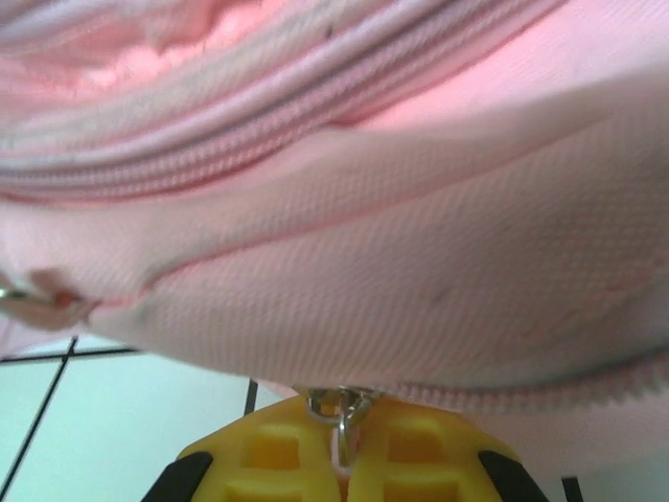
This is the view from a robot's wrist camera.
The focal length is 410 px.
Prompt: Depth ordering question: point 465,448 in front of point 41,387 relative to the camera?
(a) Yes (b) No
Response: a

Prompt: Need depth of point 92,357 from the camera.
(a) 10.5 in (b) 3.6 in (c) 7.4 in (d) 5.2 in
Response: c

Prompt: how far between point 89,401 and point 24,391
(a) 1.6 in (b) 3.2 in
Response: a

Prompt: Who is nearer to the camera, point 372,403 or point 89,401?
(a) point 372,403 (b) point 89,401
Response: a

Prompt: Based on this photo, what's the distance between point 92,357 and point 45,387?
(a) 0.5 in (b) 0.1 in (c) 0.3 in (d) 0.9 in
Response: d

